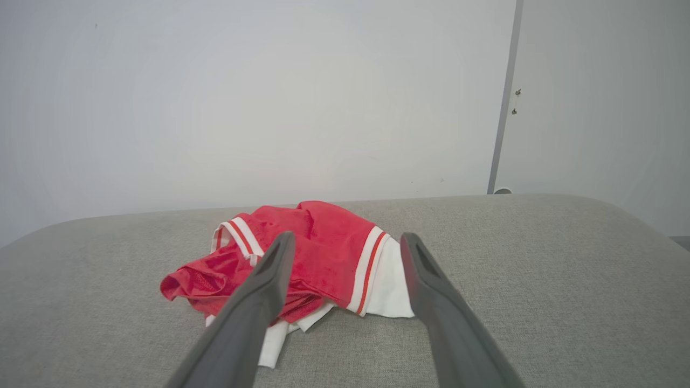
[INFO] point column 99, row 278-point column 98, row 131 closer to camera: point column 99, row 278
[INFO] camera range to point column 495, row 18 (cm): 42.5
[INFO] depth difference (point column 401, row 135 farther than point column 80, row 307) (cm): 25.6
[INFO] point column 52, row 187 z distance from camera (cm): 62.6
